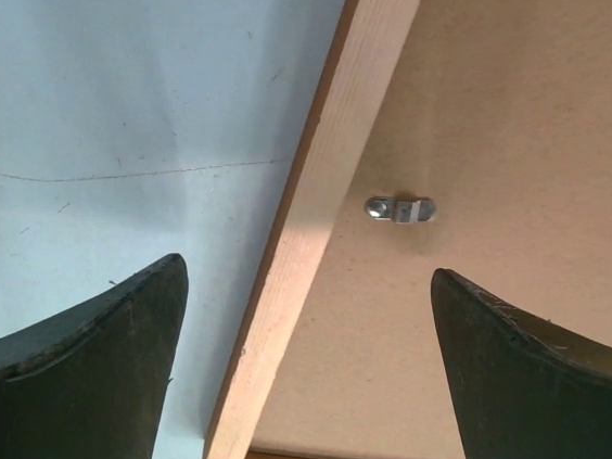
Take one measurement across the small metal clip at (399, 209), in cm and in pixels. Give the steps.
True span ≈ 2.3 cm
Endpoints: (366, 209), (434, 211)
Span in the image = √((434 - 366)² + (211 - 209)²) = 68 px
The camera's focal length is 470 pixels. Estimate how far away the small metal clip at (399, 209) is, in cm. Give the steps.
Distance from the camera = focal length · true span / span in the image = 470 · 2.3 / 68 = 15.9 cm
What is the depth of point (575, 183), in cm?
15.6
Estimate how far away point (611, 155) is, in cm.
15.4
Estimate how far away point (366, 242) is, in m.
0.159
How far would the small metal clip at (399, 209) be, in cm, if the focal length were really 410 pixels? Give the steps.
Distance from the camera = focal length · true span / span in the image = 410 · 2.3 / 68 = 13.9 cm
